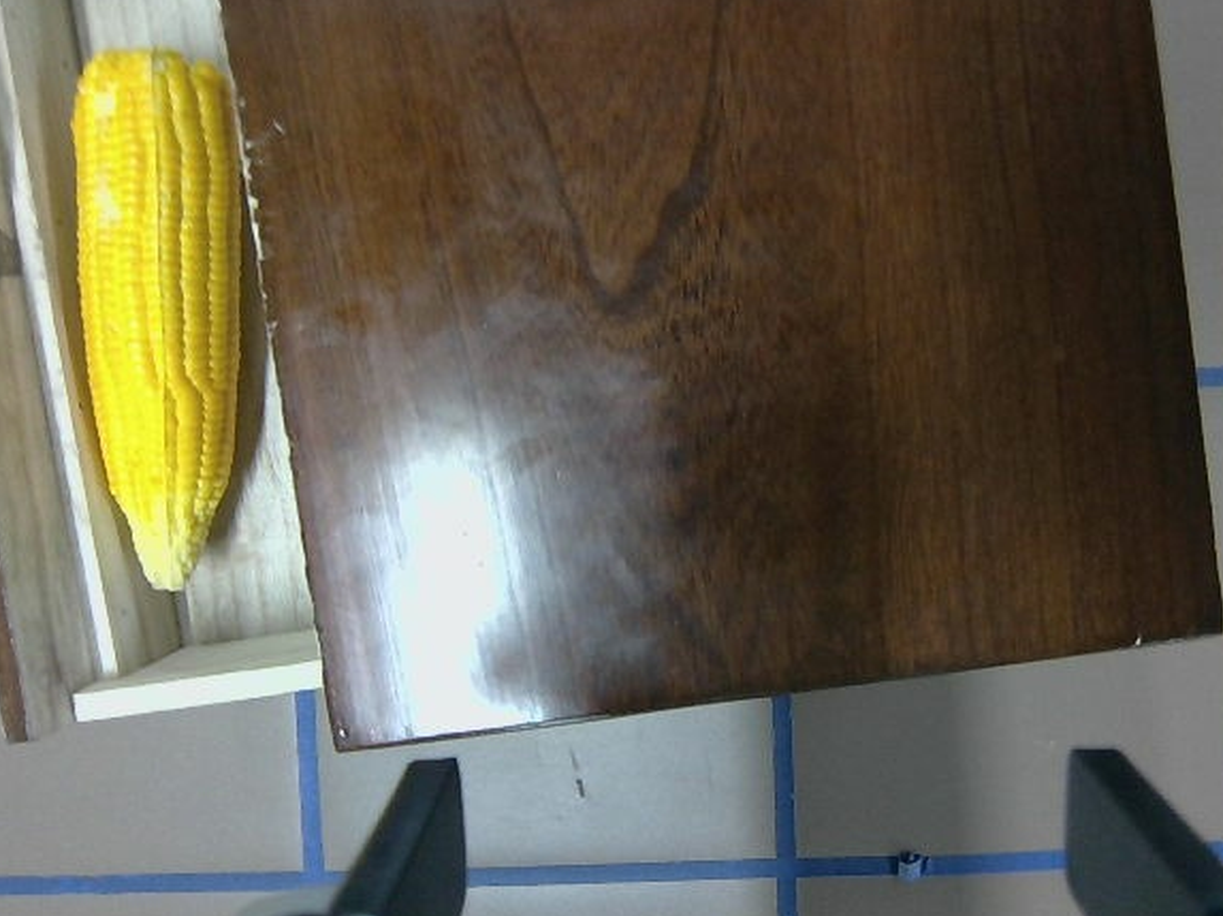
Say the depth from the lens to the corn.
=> Estimated at 13.1 inches.
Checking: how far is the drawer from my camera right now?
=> It's roughly 13.5 inches from the lens.
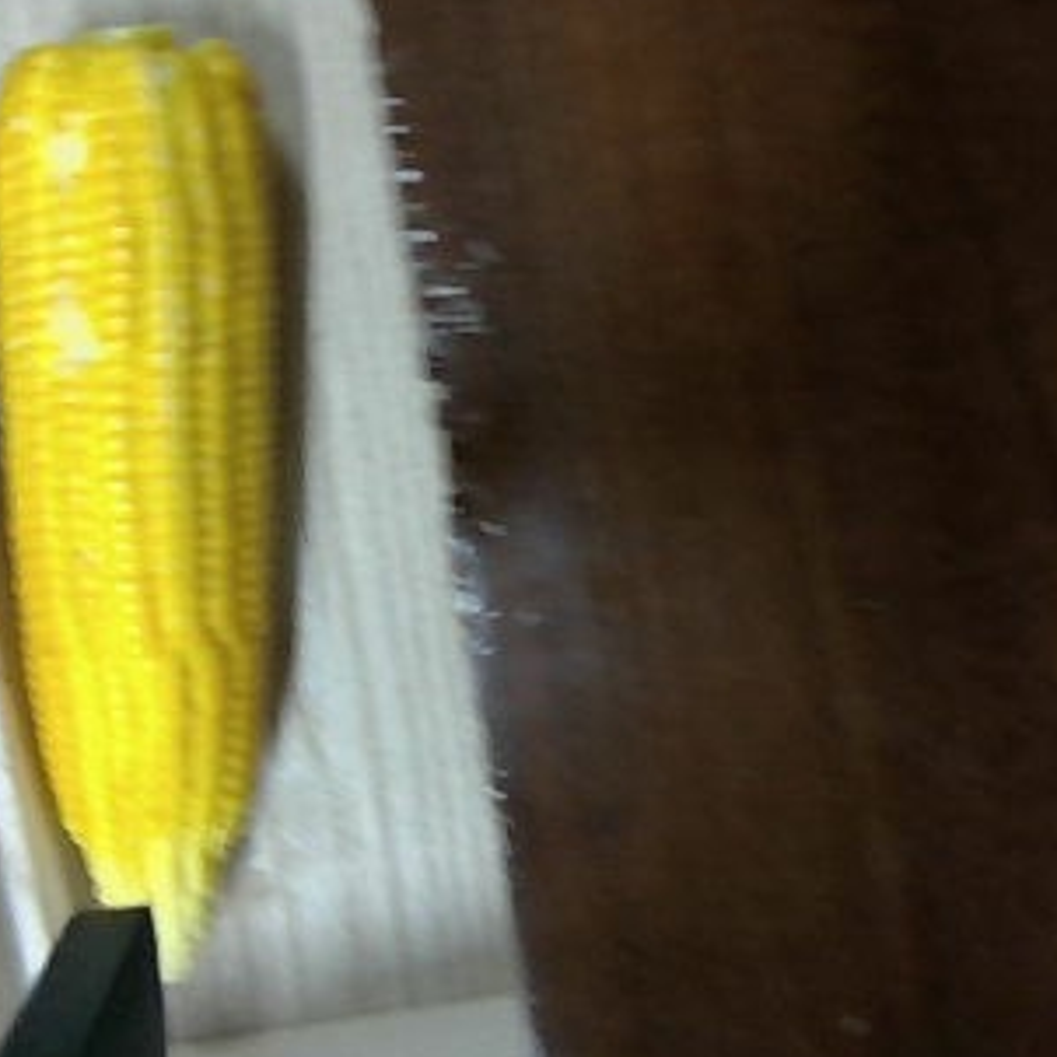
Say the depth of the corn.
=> Estimated at 11.2 inches.
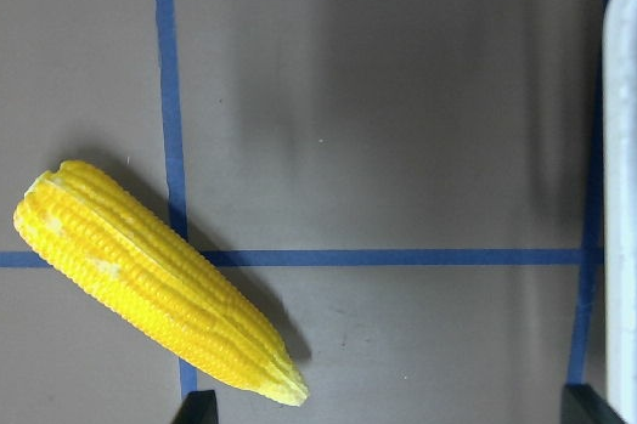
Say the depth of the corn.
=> Estimated at 10.7 inches.
